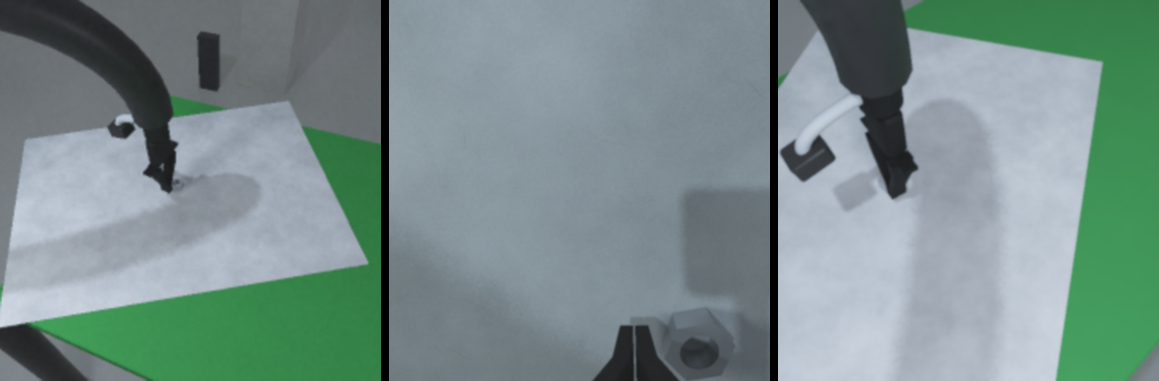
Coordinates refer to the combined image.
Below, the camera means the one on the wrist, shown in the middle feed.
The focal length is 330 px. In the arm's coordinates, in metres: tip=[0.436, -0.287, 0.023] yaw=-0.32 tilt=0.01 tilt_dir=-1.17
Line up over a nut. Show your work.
Nut: at (701, 357)
Spot straight below the gripper: (633, 326)
Gap right in the picture ≈ 0.029 m
Gap up in the picture ≈ -0.012 m
Picture right, in the arm's axes = (cos(yaw), sin(yaw)) = (cos(-0.32), sin(-0.32)) = (0.949, -0.315)
Picture up, in the arm's axes = (-sin(yaw), cos(yaw)) = (0.315, 0.949)
Move = gap right × picture right + gap up × picture up = 0.029 × (0.949, -0.315) + (-0.012) × (0.315, 0.949) = (0.024, -0.021) m
Goal = tip + move = (0.436, -0.287) + (0.024, -0.021) = (0.460, -0.308) m
Length of the move = √(0.024² + (-0.021)²) = 0.032 m
Lined up before the move (within 0.02 m)? 0.032 ≥ 0.02, so no
